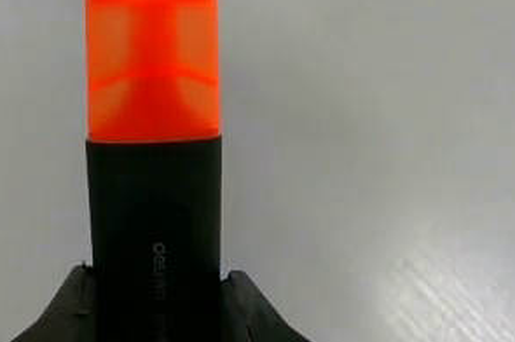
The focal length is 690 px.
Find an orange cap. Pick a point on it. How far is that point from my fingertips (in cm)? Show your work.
Where the fingertips would meet: pixel (162, 283), depth ≈ 14.9 cm
Orange cap: pixel (149, 21), depth ≈ 12.7 cm
Ahead = object depth − fingertip depth = 12.7 − 14.9 = -2.2 cm
Right of the fingertips ≈ -0.2 cm
Down from the fingertips ≈ -5.1 cm
Distance = √(ahead² + right² + down²) = √((-2.2)² + (-0.2)² + (-5.1)²) = 5.6 cm
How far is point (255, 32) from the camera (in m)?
0.302
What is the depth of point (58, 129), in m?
0.323
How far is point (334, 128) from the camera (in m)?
0.291
